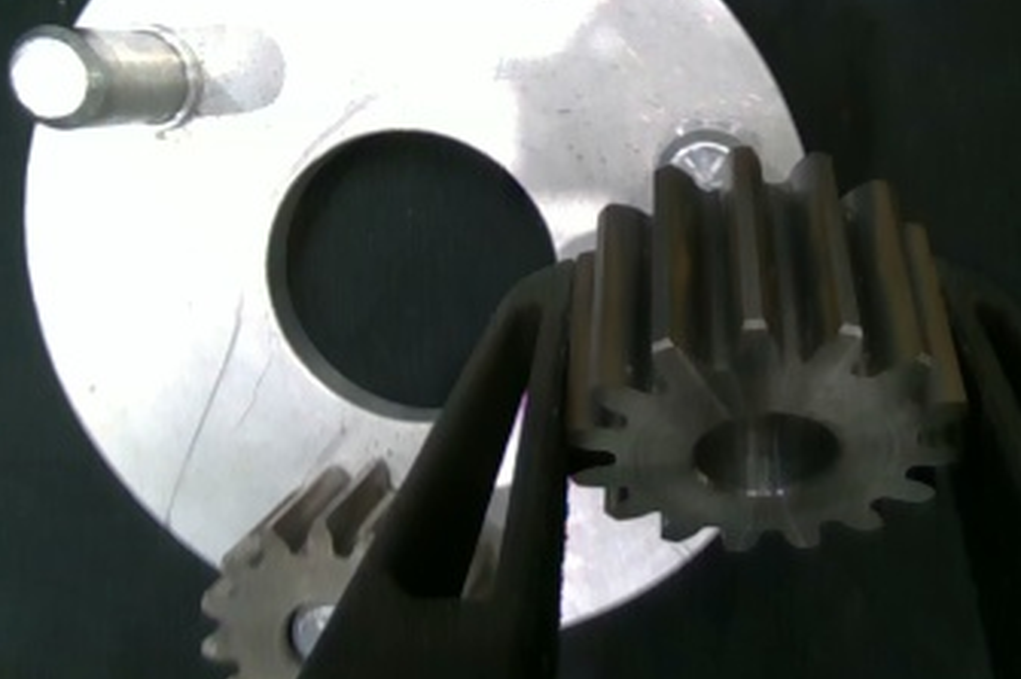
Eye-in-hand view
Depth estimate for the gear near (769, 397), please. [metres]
Approximately 0.095 m.
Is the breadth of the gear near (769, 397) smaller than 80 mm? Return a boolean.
True
